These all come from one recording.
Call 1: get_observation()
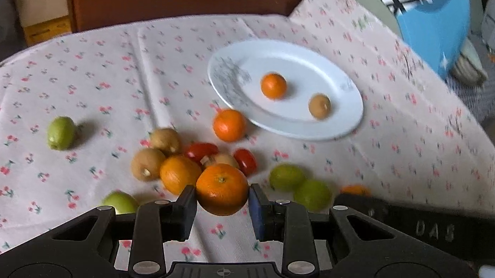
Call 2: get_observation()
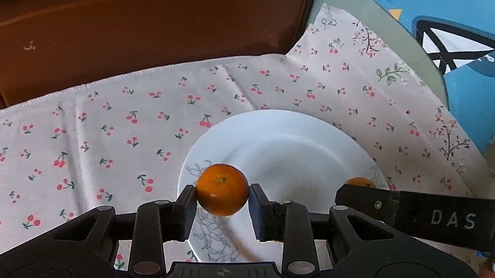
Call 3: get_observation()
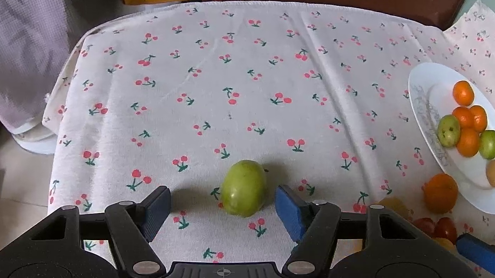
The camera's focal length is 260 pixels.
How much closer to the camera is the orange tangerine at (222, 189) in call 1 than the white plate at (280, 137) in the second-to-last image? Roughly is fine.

13 centimeters

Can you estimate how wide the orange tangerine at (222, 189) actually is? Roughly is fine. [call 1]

3 centimeters

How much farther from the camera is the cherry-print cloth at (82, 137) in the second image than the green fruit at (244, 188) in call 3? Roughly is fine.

9 centimeters

